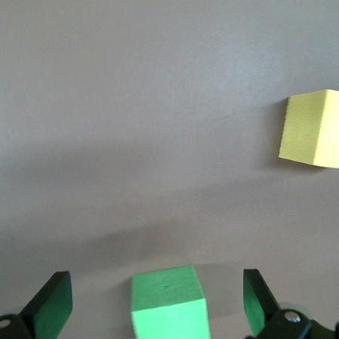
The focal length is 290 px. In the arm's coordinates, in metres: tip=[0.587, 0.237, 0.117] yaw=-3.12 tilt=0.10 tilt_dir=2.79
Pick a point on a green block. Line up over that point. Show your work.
Green block: pixel (168, 304)
Going straight down, the gripper lands at: (153, 211)
Offset right in the picture ≈ 0.011 m
Offset up in the picture ≈ -0.065 m
Picture right, in the arm's axes = (cos(yaw), sin(yaw)) = (cos(-3.12), sin(-3.12)) = (-1.000, -0.022)
Picture up, in the arm's axes = (-sin(yaw), cos(yaw)) = (0.022, -1.000)
Move = offset right × picture right + offset up × picture up = 0.011 × (-1.000, -0.022) + (-0.065) × (0.022, -1.000) = (-0.012, 0.065) m
New position = tip + move = (0.587, 0.237) + (-0.012, 0.065) = (0.575, 0.302) m
Length of the move = √((-0.012)² + 0.065²) = 0.066 m
Already lined up (within 0.02 m)? 0.066 ≥ 0.02, so no
